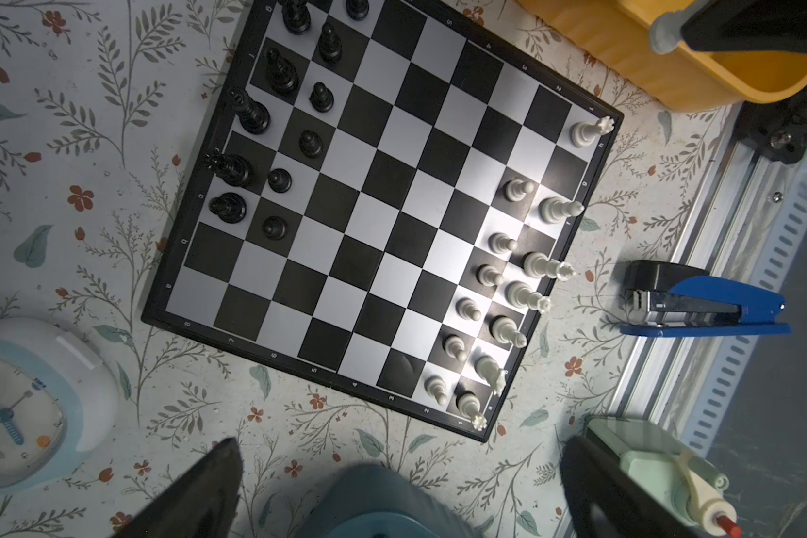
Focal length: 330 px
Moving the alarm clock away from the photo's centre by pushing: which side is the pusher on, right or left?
right
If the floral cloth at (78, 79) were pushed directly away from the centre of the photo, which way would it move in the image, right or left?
left
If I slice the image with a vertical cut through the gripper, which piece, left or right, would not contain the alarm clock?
right
